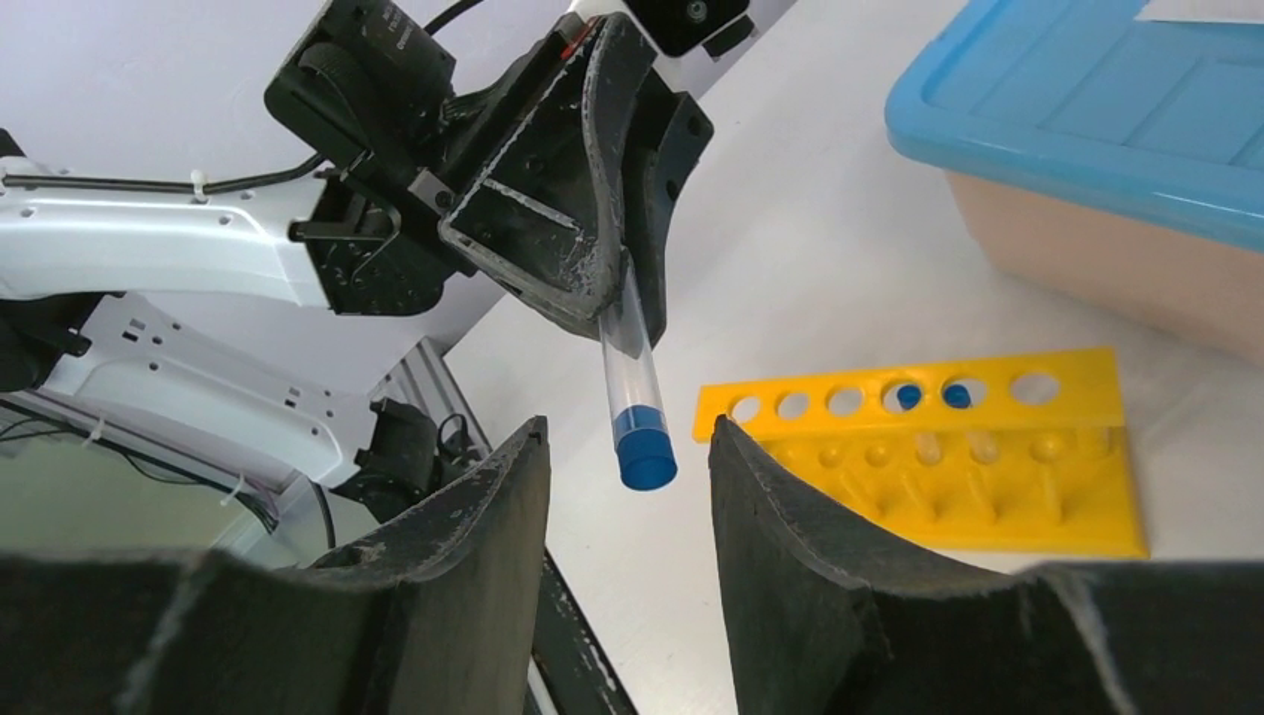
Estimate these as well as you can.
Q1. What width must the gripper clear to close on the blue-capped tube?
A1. Around 1.1 centimetres

